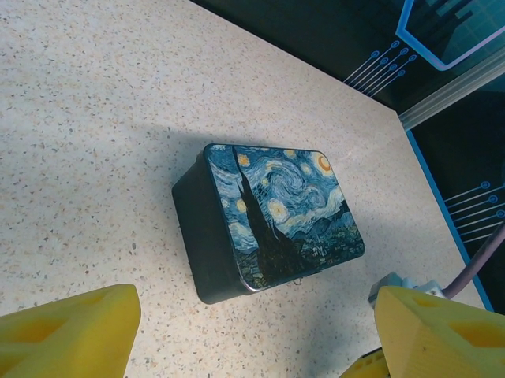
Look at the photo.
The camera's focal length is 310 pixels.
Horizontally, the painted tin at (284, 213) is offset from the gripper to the right.
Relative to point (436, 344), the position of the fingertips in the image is higher.
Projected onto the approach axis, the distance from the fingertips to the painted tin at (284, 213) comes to 0.174m.
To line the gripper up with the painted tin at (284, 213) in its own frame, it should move 0.025m to the right and 0.076m down.
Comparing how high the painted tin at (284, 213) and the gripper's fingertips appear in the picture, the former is higher.
